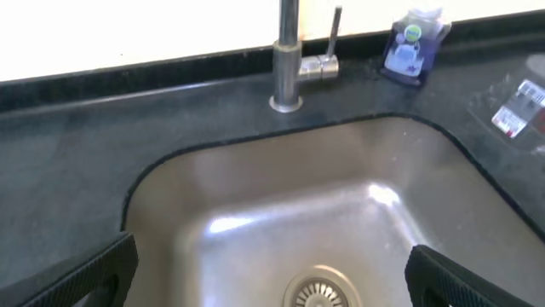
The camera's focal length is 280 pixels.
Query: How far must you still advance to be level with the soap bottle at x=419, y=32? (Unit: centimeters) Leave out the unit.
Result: 35.9
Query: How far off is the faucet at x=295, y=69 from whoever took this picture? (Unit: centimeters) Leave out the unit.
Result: 35.5
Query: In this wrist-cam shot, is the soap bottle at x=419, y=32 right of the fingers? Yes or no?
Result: Yes
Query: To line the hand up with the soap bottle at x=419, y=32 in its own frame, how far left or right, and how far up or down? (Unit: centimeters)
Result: right by 20.1, then up by 4.4
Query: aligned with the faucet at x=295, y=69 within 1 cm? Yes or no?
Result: No
